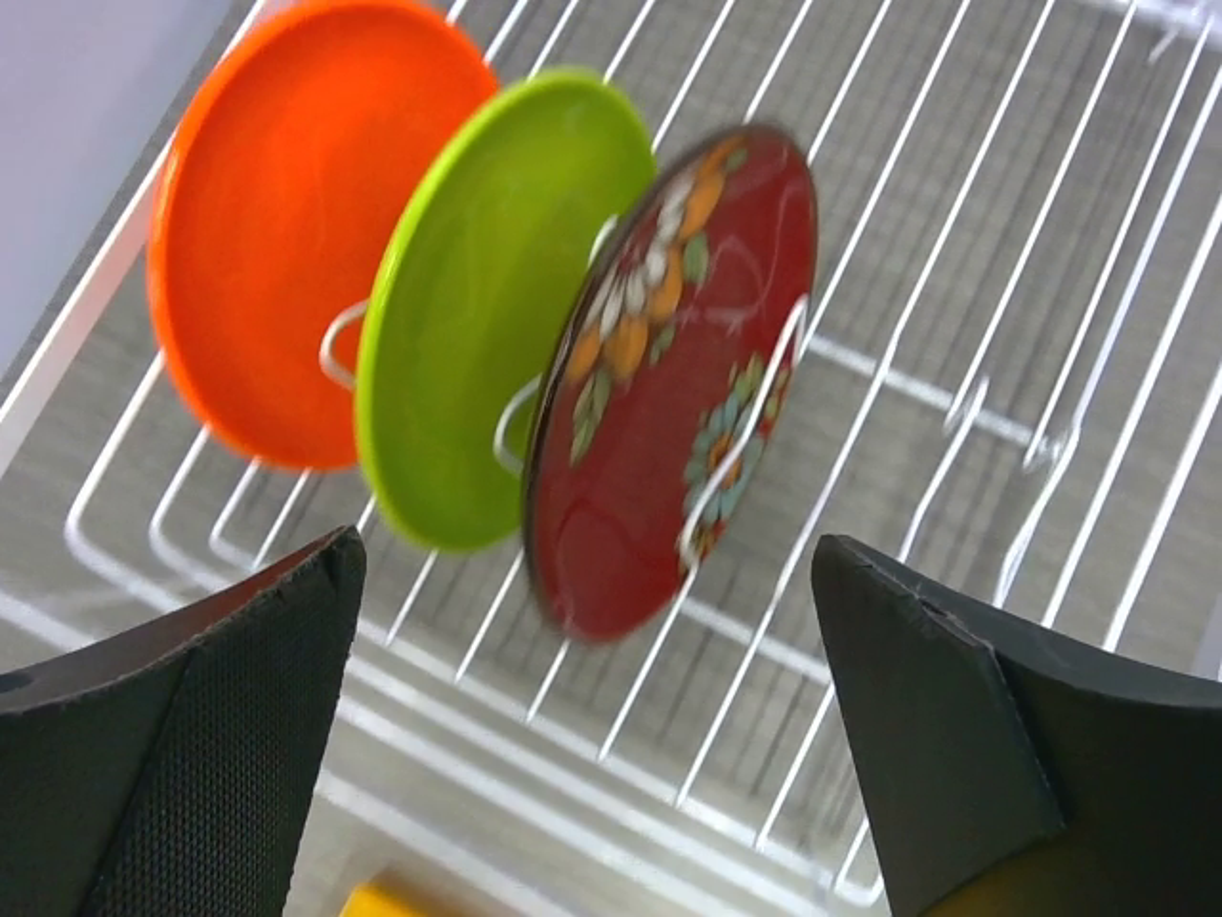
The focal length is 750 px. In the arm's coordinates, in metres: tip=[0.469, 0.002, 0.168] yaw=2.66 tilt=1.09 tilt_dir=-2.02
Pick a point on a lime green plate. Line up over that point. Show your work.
Lime green plate: at (482, 272)
Going straight down, the gripper lands at: (611, 576)
Offset right in the image ≈ -0.032 m
Offset up in the image ≈ 0.076 m
Image right, in the arm's axes = (cos(yaw), sin(yaw)) = (cos(2.66), sin(2.66)) = (-0.886, 0.463)
Image up, in the arm's axes = (-sin(yaw), cos(yaw)) = (-0.463, -0.886)
Move = offset right * image right + offset up * image up = -0.032 * (-0.886, 0.463) + 0.076 * (-0.463, -0.886) = (-0.007, -0.082) m
Target = tip + move = (0.469, 0.002) + (-0.007, -0.082) = (0.462, -0.080) m
Length of the move = sqrt((-0.007)^2 + (-0.082)^2) = 0.082 m
Already lined up (within 0.02 m)? 0.082 >= 0.02, so no
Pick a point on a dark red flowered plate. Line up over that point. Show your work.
Dark red flowered plate: at (697, 277)
Going straight down, the gripper lands at: (611, 576)
Offset right in the image ≈ 0.024 m
Offset up in the image ≈ 0.081 m
Image right, in the arm's axes = (cos(yaw), sin(yaw)) = (cos(2.66), sin(2.66)) = (-0.886, 0.463)
Image up, in the arm's axes = (-sin(yaw), cos(yaw)) = (-0.463, -0.886)
Move = offset right * image right + offset up * image up = 0.024 * (-0.886, 0.463) + 0.081 * (-0.463, -0.886) = (-0.059, -0.061) m
Target = tip + move = (0.469, 0.002) + (-0.059, -0.061) = (0.410, -0.059) m
Length of the move = sqrt((-0.059)^2 + (-0.061)^2) = 0.085 m
Already lined up (within 0.02 m)? 0.085 >= 0.02, so no
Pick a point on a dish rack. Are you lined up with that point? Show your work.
Dish rack: at (999, 419)
Going straight down, the gripper lands at: (611, 576)
Offset right in the image ≈ 0.150 m
Offset up in the image ≈ 0.065 m
Image right, in the arm's axes = (cos(yaw), sin(yaw)) = (cos(2.66), sin(2.66)) = (-0.886, 0.463)
Image up, in the arm's axes = (-sin(yaw), cos(yaw)) = (-0.463, -0.886)
Move = offset right * image right + offset up * image up = 0.150 * (-0.886, 0.463) + 0.065 * (-0.463, -0.886) = (-0.163, 0.012) m
Target = tip + move = (0.469, 0.002) + (-0.163, 0.012) = (0.306, 0.014) m
Length of the move = sqrt((-0.163)^2 + 0.012^2) = 0.163 m
Lined up (within 0.02 m)? 0.163 >= 0.02, so no
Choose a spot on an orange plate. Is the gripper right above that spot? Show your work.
Orange plate: at (308, 142)
Going straight down, the gripper lands at: (611, 576)
Offset right in the image ≈ -0.083 m
Offset up in the image ≈ 0.117 m
Image right, in the arm's axes = (cos(yaw), sin(yaw)) = (cos(2.66), sin(2.66)) = (-0.886, 0.463)
Image up, in the arm's axes = (-sin(yaw), cos(yaw)) = (-0.463, -0.886)
Move = offset right * image right + offset up * image up = -0.083 * (-0.886, 0.463) + 0.117 * (-0.463, -0.886) = (0.019, -0.142) m
Target = tip + move = (0.469, 0.002) + (0.019, -0.142) = (0.488, -0.140) m
Length of the move = sqrt(0.019^2 + (-0.142)^2) = 0.143 m
Lined up (within 0.02 m)? 0.143 >= 0.02, so no
